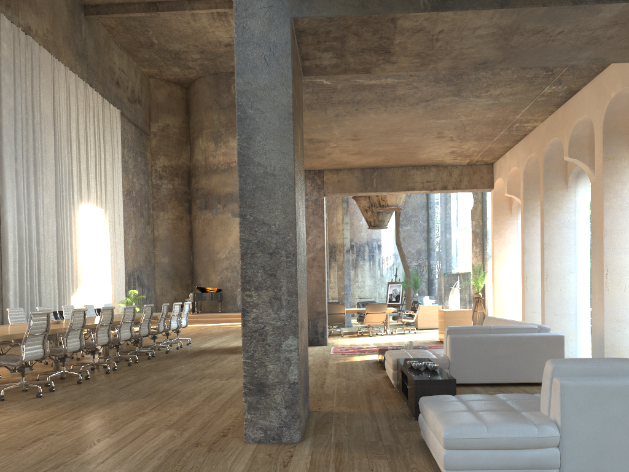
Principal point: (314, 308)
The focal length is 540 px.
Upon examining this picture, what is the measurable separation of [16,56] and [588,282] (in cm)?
2850

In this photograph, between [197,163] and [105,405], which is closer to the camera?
[105,405]

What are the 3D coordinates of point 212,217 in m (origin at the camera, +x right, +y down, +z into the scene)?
(-4.83, -4.33, 25.65)

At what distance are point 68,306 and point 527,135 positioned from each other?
368 inches

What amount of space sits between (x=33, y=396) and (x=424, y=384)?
4690 mm

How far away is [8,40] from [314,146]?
10.2m

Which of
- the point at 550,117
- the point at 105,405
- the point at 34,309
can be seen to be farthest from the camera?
the point at 34,309

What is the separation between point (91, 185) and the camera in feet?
62.7

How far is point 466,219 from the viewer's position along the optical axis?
3984 centimetres

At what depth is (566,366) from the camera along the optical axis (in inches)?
129

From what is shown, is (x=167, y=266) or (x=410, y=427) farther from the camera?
(x=167, y=266)

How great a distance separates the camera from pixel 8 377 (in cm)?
808

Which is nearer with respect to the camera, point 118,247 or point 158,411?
point 158,411

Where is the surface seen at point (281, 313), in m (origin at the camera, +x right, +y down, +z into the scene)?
(-0.26, 0.04, 4.19)

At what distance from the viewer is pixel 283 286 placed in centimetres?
418

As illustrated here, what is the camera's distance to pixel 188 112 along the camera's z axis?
27.1 m

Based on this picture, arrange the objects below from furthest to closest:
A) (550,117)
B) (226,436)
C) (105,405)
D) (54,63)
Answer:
(54,63) > (550,117) > (105,405) > (226,436)

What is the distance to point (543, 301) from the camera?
29.1 feet

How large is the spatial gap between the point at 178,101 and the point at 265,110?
24.8m

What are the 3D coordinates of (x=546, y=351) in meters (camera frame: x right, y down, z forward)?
(2.74, 0.51, 6.39)

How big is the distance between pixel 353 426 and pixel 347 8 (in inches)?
132

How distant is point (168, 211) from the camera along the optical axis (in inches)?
1031

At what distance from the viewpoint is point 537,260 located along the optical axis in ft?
32.0
